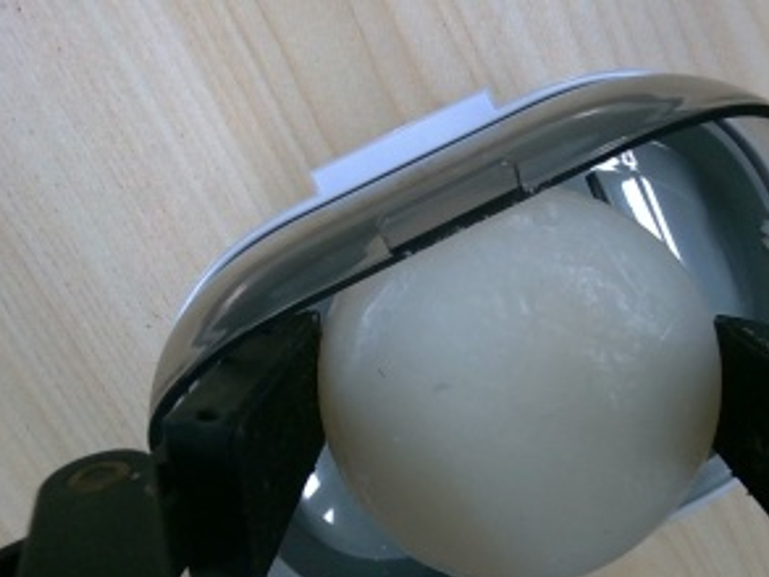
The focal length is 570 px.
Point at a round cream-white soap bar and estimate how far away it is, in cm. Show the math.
Location: (523, 384)
Edge pixels: (349, 489), (708, 310)
Apparent size = √((708 - 349)² + (489 - 310)²) = 401 px
Real size ≈ 5.7 cm
Distance = focal length · real size / apparent size = 570 · 5.7 / 401 = 8.1 cm
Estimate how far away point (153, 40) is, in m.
0.134
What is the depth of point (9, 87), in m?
0.133
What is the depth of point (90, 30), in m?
0.133
